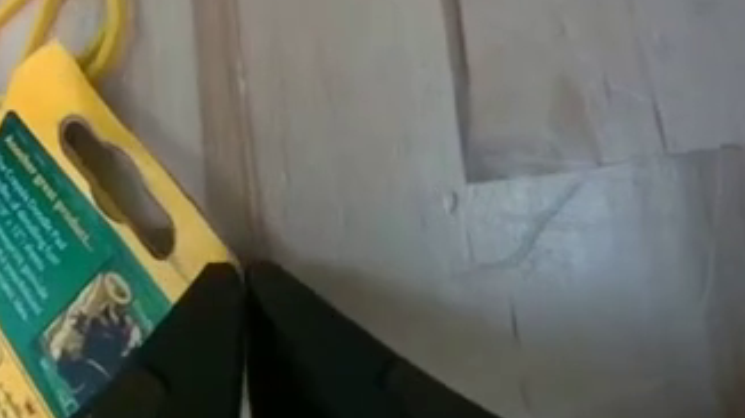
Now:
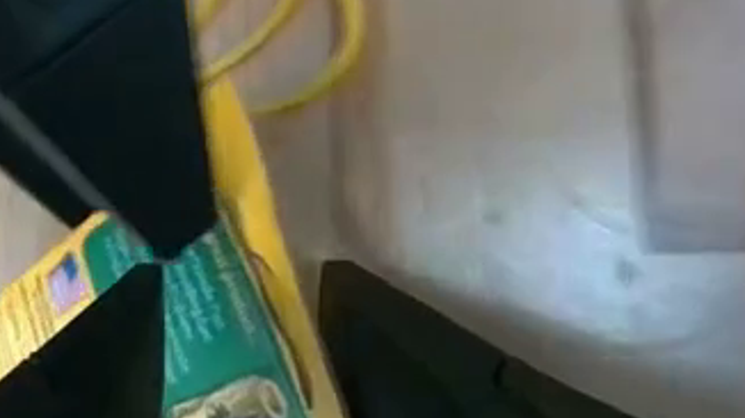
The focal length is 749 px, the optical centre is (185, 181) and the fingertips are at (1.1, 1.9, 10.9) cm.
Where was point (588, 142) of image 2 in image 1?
[415, 84]
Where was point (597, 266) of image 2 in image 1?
[427, 199]
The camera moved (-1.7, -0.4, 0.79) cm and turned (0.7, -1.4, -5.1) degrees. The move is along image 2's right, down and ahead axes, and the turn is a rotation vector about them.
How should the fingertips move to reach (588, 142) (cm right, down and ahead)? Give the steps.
Match in image 1: (415, 84)
Lens distortion: small
Without the rotation = (415, 84) rotated by (-0.7, 1.4, 5.1) degrees = (442, 114)
Shift in x = 442 - 588 = -146 px
Pixels from centre = 442 - 185 = 257 px
Depth = (focal length * move right - pixels from centre * move ahead) / shift = (749 * (-1.7) - 257 * 0.79) / (-146) = (-1273.3 - 203.03) / (-146) = -1476.33 / (-146) = 10.1 cm
Right of the camera = (x - centre x) * depth / focal length = (588 - 185) * 10.1 / 749 = 5.4 cm
Down from the camera = (y - centre y) * depth / focal length = (142 - 181) * 10.1 / 749 = -0.5 cm
Offset = (right, down, depth) - fingertips = (5.4, -0.5, 10.1) - (1.1, 1.9, 10.9) = (4.3, -2.4, -0.8) cm
If I closed now, would that point be between the fingertips? no
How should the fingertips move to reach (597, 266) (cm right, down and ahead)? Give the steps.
Match in image 1: (427, 199)
Lens distortion: small
Without the rotation = (427, 199) rotated by (-0.7, 1.4, 5.1) degrees = (444, 231)
Shift in x = 444 - 597 = -153 px
Pixels from centre = 444 - 185 = 259 px
Depth = (focal length * move right - pixels from centre * move ahead) / shift = (749 * (-1.7) - 259 * 0.79) / (-153) = (-1273.3 - 204.61) / (-153) = -1477.91 / (-153) = 9.7 cm
Right of the camera = (x - centre x) * depth / focal length = (597 - 185) * 9.7 / 749 = 5.3 cm
Down from the camera = (y - centre y) * depth / focal length = (266 - 181) * 9.7 / 749 = 1.1 cm
Offset = (right, down, depth) - fingertips = (5.3, 1.1, 9.7) - (1.1, 1.9, 10.9) = (4.2, -0.8, -1.2) cm
If I closed now, would that point be between the fingertips? maybe
